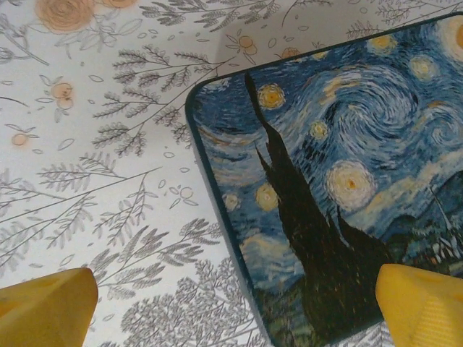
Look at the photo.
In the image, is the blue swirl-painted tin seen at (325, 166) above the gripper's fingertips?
yes

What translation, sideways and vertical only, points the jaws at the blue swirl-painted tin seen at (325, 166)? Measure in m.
0.04 m right and 0.02 m up

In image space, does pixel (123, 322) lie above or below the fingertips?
below

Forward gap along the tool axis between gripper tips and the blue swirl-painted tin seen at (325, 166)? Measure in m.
around 0.05 m

